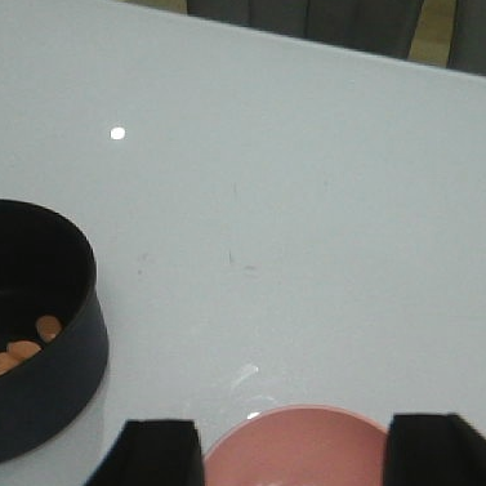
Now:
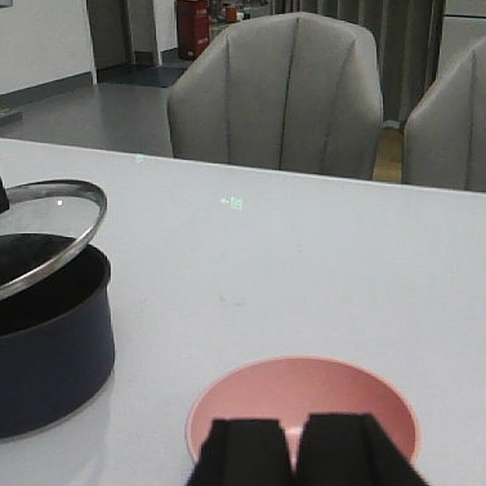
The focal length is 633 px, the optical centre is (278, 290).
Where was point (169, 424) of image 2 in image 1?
hidden
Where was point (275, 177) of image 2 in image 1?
[301, 55]
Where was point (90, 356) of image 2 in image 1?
[79, 375]
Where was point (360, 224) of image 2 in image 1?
[398, 140]
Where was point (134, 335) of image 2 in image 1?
[133, 312]
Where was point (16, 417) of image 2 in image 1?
[0, 447]
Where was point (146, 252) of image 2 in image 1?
[147, 177]
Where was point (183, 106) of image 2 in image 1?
out of view
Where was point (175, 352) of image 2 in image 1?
[179, 340]
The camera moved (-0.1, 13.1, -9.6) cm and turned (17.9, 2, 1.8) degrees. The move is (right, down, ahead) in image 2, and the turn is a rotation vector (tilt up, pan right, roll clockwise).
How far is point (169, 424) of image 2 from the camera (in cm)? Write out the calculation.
In image 1: hidden, so can't triangulate
Depth by eye ≈ 45.5 cm
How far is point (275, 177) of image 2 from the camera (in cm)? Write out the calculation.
In image 1: (301, 55)
Lens distortion: small
With the camera's turn undone = (301, 55) rotated by (-17.9, -2, -1.8) degrees = (274, 263)
Parallax in y = 263 - 177 = 86 px
Pixels from centre = 263 - 290 = -27 px
Depth = (focal length * move down - pixels from centre * move ahead) / parallax = (633 * 13.1 - (-27) * (-9.6)) / 86 = (8292.3 - 259.2) / 86 = 8033.1 / 86 = 93.4 cm
